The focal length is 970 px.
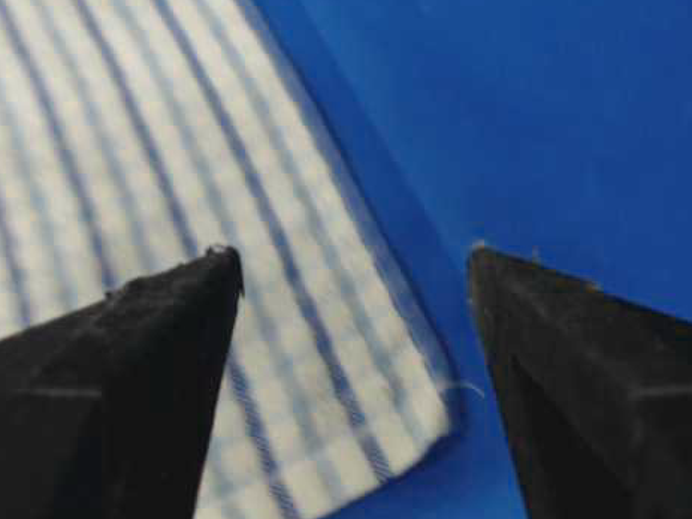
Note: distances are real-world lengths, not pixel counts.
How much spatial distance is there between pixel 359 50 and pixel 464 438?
0.479 feet

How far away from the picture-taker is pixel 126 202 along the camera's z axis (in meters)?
0.31

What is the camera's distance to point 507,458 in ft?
0.92

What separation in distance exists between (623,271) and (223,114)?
0.14 meters

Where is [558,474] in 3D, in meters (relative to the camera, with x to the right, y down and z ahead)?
(0.027, 0.027, 0.123)

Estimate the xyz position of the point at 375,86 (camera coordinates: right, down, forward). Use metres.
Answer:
(0.010, -0.061, 0.339)

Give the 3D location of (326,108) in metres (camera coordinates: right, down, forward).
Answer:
(-0.007, -0.052, 0.335)

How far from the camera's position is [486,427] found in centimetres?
28.3

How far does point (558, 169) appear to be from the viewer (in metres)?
0.32

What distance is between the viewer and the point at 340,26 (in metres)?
0.35

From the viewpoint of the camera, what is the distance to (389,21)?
0.35 m

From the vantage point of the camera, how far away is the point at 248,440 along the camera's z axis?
0.915ft

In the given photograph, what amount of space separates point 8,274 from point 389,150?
12.9 cm

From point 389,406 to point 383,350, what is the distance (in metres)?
0.02

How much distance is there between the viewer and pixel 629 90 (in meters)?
0.33

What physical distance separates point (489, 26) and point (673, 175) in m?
0.09

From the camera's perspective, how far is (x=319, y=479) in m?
0.28

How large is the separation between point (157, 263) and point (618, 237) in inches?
5.70
